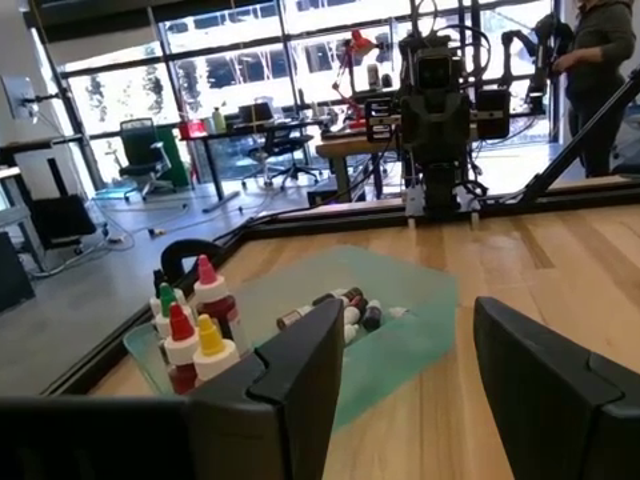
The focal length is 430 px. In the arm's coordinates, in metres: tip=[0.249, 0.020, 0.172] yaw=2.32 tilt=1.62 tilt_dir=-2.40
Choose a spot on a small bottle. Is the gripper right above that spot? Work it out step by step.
Small bottle: pixel (216, 355)
Spot straight below the gripper: below the picture
Error right in the picture ≈ -0.121 m
Error up in the picture ≈ 0.141 m
Picture right, in the arm's axes = (cos(yaw), sin(yaw)) = (cos(2.32), sin(2.32)) = (-0.681, 0.732)
Picture up, in the arm's axes = (-sin(yaw), cos(yaw)) = (-0.732, -0.681)
Move = error right × picture right + error up × picture up = -0.121 × (-0.681, 0.732) + 0.141 × (-0.732, -0.681) = (-0.021, -0.185) m
Target = tip + move = (0.249, 0.020) + (-0.021, -0.185) = (0.228, -0.165) m
Distance to move = √((-0.021)² + (-0.185)²) = 0.186 m
Lined up (within 0.02 m)? 0.186 ≥ 0.02, so no
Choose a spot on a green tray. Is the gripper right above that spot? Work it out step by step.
Green tray: pixel (388, 355)
Spot straight below the gripper: below the picture
Error right in the picture ≈ -0.015 m
Error up in the picture ≈ 0.207 m
Picture right, in the arm's axes = (cos(yaw), sin(yaw)) = (cos(2.32), sin(2.32)) = (-0.681, 0.732)
Picture up, in the arm's axes = (-sin(yaw), cos(yaw)) = (-0.732, -0.681)
Move = error right × picture right + error up × picture up = -0.015 × (-0.681, 0.732) + 0.207 × (-0.732, -0.681) = (-0.141, -0.152) m
Target = tip + move = (0.249, 0.020) + (-0.141, -0.152) = (0.108, -0.132) m
Distance to move = √((-0.141)² + (-0.152)²) = 0.207 m
Lined up (within 0.02 m)? 0.207 ≥ 0.02, so no
